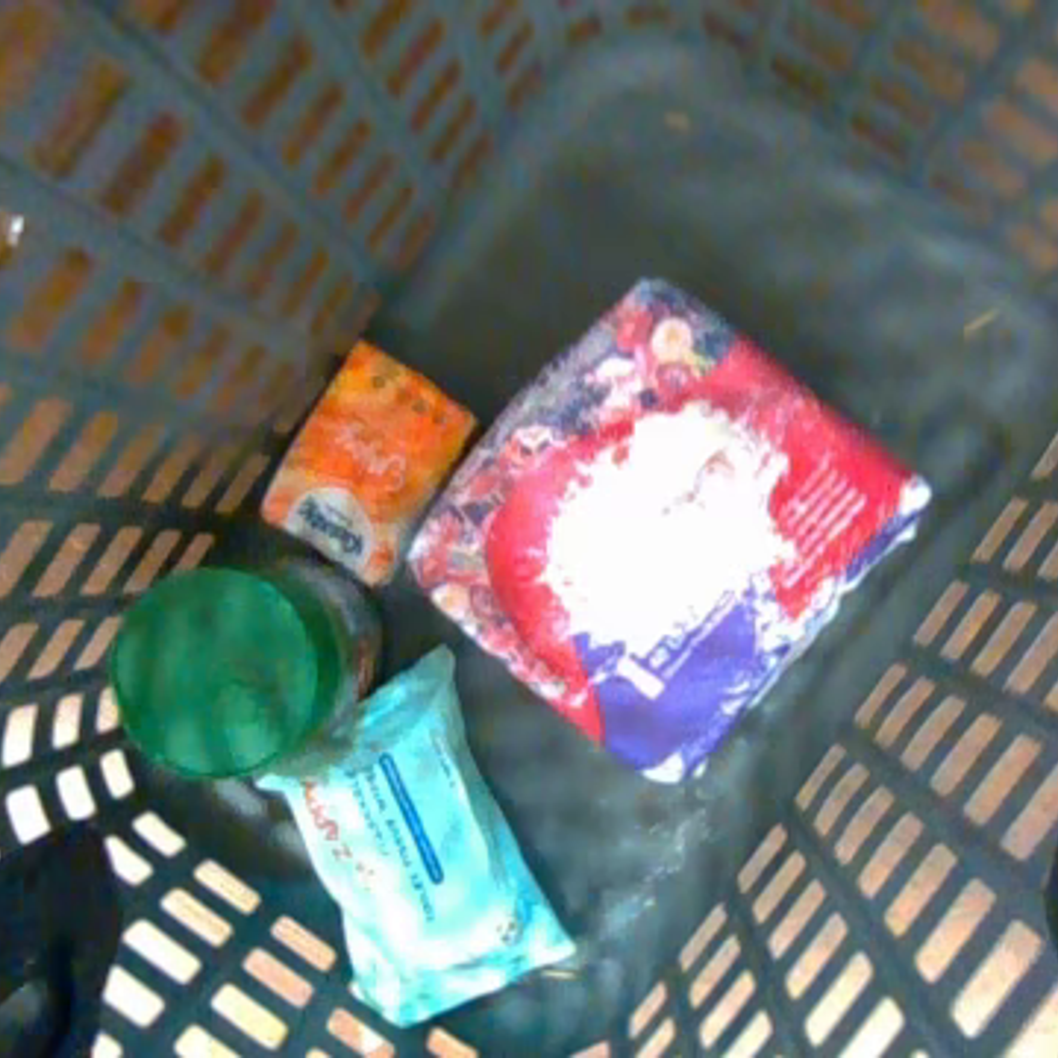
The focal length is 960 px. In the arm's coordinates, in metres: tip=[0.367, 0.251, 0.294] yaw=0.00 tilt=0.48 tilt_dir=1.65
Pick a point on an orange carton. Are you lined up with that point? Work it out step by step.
Orange carton: pixel (374, 451)
Spot straight below the gripper: (614, 647)
Offset right in the image: about -0.087 m
Offset up in the image: about 0.066 m
Image right, in the arm's axes = (cos(yaw), sin(yaw)) = (cos(0.00), sin(0.00)) = (1.000, 0.000)
Image up, in the arm's axes = (-sin(yaw), cos(yaw)) = (0.000, 1.000)
Move = offset right * image right + offset up * image up = -0.087 * (1.000, 0.000) + 0.066 * (0.000, 1.000) = (-0.087, 0.066) m
New position = tip + move = (0.367, 0.251) + (-0.087, 0.066) = (0.280, 0.317) m
Distance to move = sqrt((-0.087)^2 + 0.066^2) = 0.109 m
Lined up (within 0.02 m)? 0.109 >= 0.02, so no
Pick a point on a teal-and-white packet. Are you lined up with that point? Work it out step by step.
Teal-and-white packet: pixel (454, 927)
Spot straight below the gripper: (614, 647)
Offset right in the image: about -0.056 m
Offset up in the image: about -0.102 m
Image right, in the arm's axes = (cos(yaw), sin(yaw)) = (cos(0.00), sin(0.00)) = (1.000, 0.000)
Image up, in the arm's axes = (-sin(yaw), cos(yaw)) = (0.000, 1.000)
Move = offset right * image right + offset up * image up = -0.056 * (1.000, 0.000) + (-0.102) * (0.000, 1.000) = (-0.056, -0.102) m
New position = tip + move = (0.367, 0.251) + (-0.056, -0.102) = (0.311, 0.149) m
Distance to move = sqrt((-0.056)^2 + (-0.102)^2) = 0.116 m
Lined up (within 0.02 m)? 0.116 >= 0.02, so no
